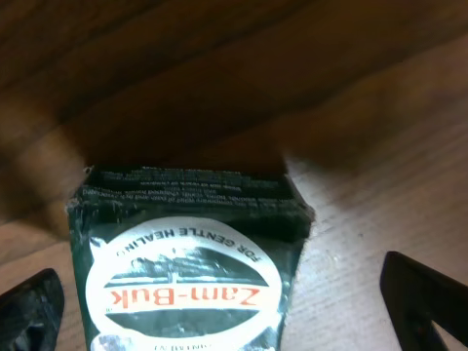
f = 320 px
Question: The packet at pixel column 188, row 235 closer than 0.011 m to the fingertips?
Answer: no

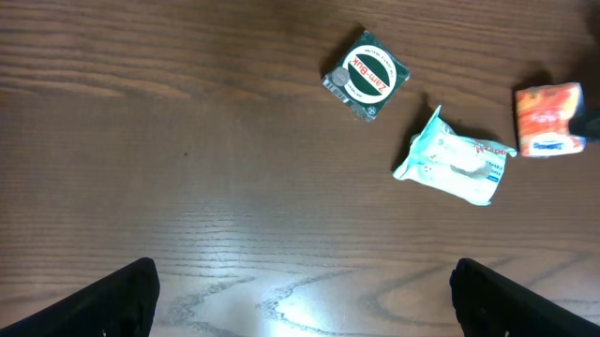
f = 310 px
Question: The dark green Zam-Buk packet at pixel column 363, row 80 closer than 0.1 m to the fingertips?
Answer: no

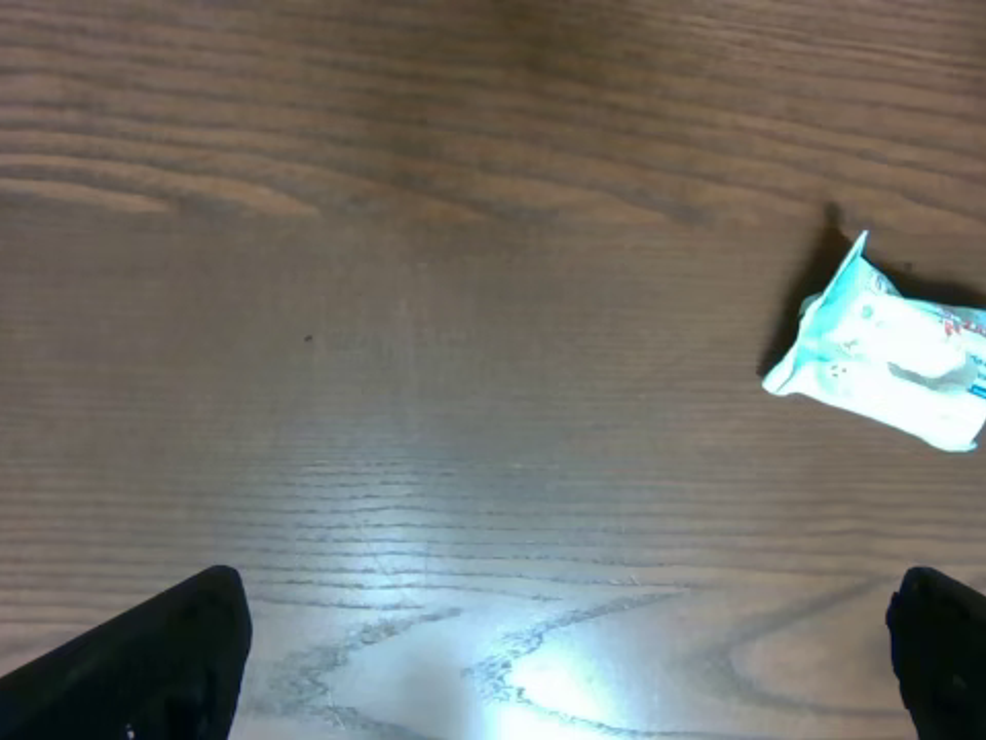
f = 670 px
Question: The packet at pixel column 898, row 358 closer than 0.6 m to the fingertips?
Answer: yes

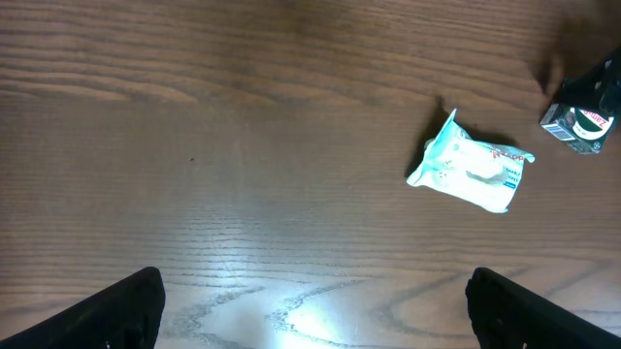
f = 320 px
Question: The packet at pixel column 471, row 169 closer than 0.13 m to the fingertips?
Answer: no

